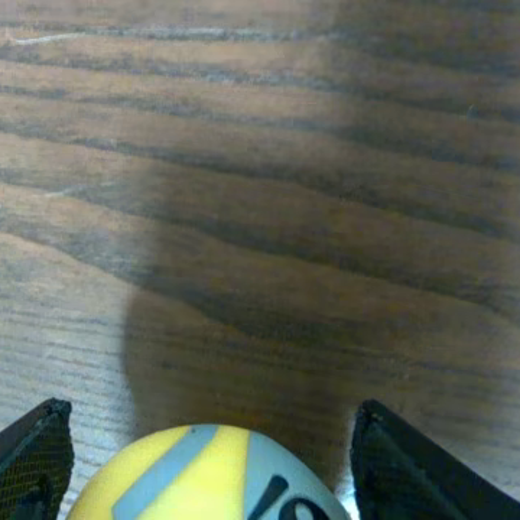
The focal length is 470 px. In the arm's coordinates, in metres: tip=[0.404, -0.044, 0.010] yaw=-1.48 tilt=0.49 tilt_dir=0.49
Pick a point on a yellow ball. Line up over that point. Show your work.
Yellow ball: at (205, 471)
Spot straight below the gripper: (200, 426)
Error right in the picture ~ 0.005 m
Error up in the picture ~ 0.000 m
Picture right, in the arm's axes = (cos(yaw), sin(yaw)) = (cos(-1.48), sin(-1.48)) = (0.091, -0.996)
Picture up, in the arm's axes = (-sin(yaw), cos(yaw)) = (0.996, 0.091)
Move = error right * picture right + error up * picture up = 0.005 * (0.091, -0.996) + 0.000 * (0.996, 0.091) = (0.000, -0.005) m
New position = tip + move = (0.404, -0.044) + (0.000, -0.005) = (0.404, -0.049) m
Distance to move = sqrt(0.000**2 + (-0.005)**2) = 0.005 m
Already lined up (within 0.02 m)? 0.005 < 0.02, so yes
